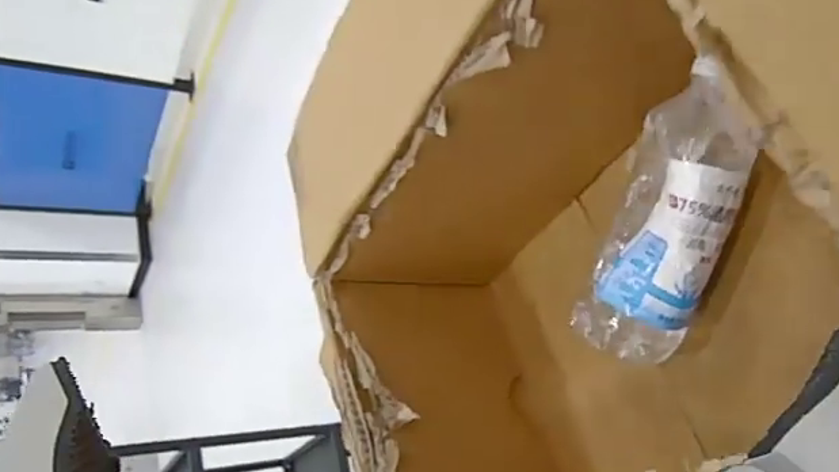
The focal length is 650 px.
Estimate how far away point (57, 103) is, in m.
3.85
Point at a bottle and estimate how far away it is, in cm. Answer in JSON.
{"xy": [696, 151], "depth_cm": 31.9}
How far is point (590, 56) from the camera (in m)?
0.33
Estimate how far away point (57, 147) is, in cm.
419.3
